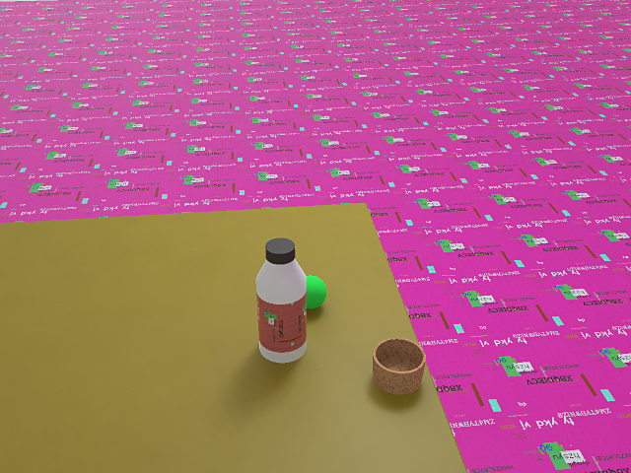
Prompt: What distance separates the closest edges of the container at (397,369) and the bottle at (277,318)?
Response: 78 millimeters

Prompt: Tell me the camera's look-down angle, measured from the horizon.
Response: 32°

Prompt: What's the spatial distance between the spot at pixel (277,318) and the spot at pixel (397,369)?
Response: 139 millimeters

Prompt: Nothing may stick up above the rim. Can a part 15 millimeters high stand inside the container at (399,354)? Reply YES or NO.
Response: YES

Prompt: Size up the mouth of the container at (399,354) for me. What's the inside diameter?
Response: 49 millimeters

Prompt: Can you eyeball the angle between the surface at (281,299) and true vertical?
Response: 0°

